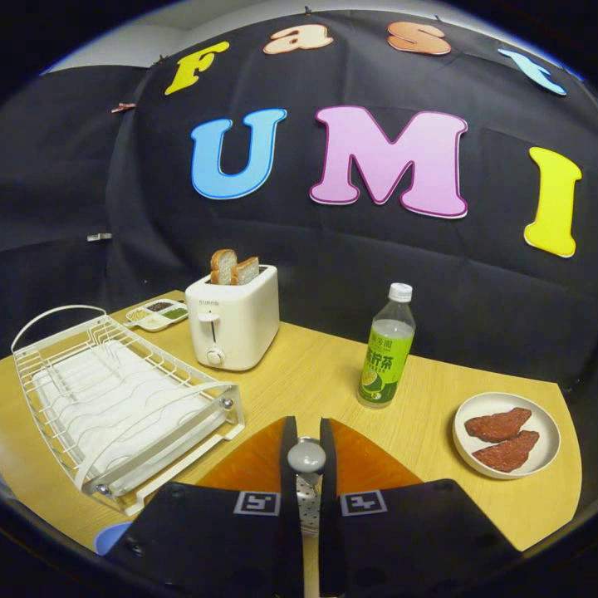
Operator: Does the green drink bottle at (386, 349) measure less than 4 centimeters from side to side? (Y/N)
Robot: N
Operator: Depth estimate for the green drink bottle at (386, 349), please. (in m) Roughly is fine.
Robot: About 0.35 meters
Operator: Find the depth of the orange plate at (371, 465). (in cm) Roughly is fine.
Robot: About 9 centimeters
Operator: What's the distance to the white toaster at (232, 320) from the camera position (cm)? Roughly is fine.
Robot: About 42 centimeters
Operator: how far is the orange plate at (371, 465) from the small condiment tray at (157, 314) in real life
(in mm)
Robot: About 704 millimeters
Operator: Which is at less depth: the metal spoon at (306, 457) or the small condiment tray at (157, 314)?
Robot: The metal spoon
